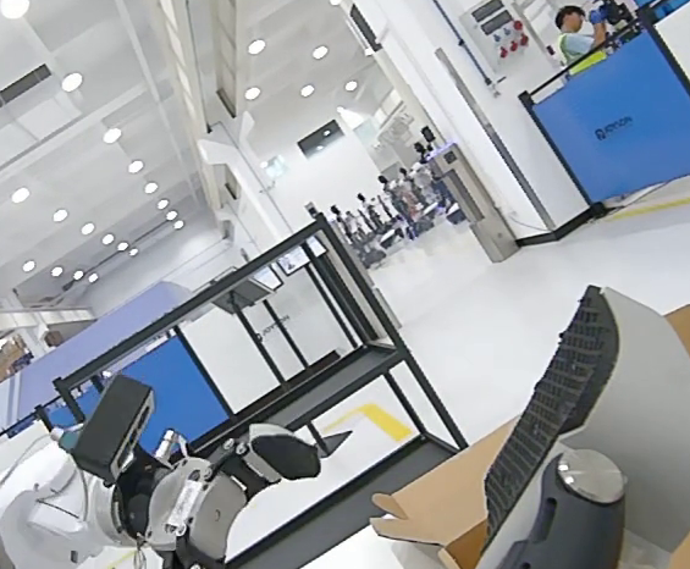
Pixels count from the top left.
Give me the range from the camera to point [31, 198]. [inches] roughly 224.2 in
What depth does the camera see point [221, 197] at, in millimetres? roughly 6071 mm
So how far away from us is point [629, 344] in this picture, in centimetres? roughly 9.3 cm
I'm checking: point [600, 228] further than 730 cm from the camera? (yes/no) no
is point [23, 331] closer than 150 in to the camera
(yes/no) no
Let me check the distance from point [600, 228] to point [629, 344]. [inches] roughly 173.4 in
